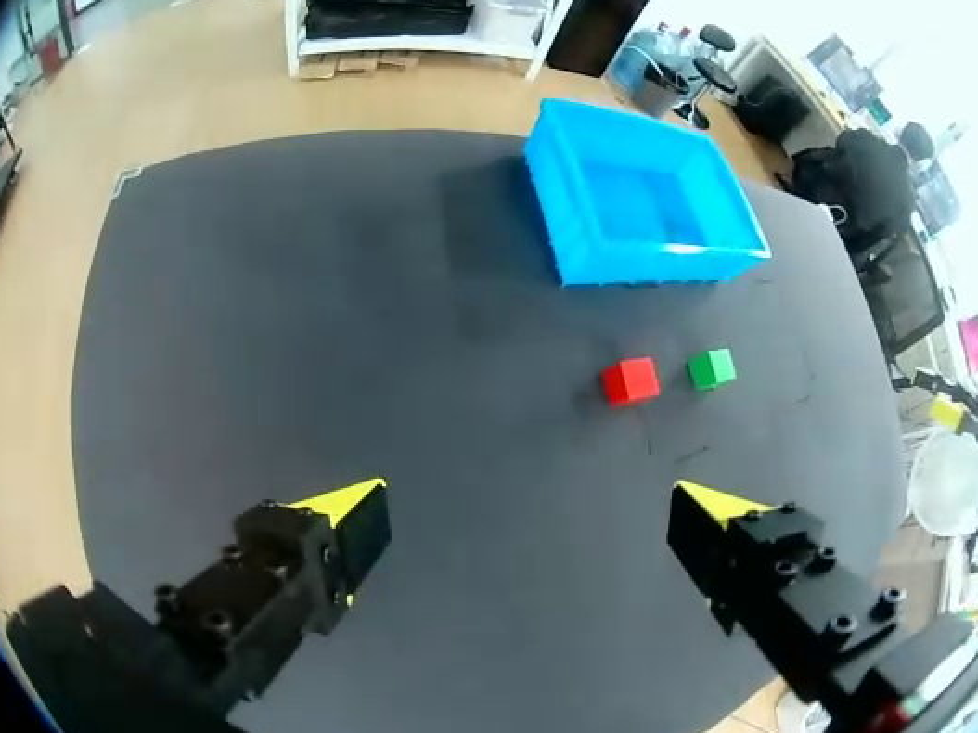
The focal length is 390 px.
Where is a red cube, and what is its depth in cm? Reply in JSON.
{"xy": [630, 381], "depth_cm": 28.5}
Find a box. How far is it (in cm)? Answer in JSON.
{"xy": [644, 219], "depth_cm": 38.5}
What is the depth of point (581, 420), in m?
0.291
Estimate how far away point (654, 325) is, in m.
0.345
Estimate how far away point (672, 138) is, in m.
0.369
